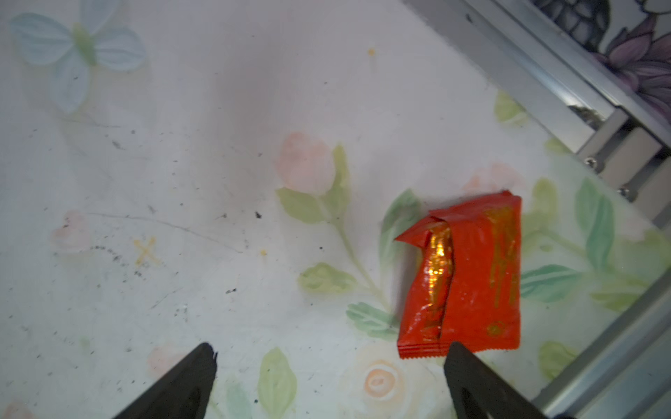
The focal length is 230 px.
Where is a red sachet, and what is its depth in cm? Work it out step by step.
Position in the image: (468, 279)
Edge pixels: (416, 275), (520, 273)
Span in the image = √((520 − 416)² + (275 − 273)²) = 104 px
Physical span ≈ 6.6 cm
Depth = focal length × physical span ÷ span in the image = 230 × 6.6 ÷ 104 = 14.6 cm
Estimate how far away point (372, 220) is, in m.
0.169
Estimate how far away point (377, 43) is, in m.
0.161
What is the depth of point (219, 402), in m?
0.189
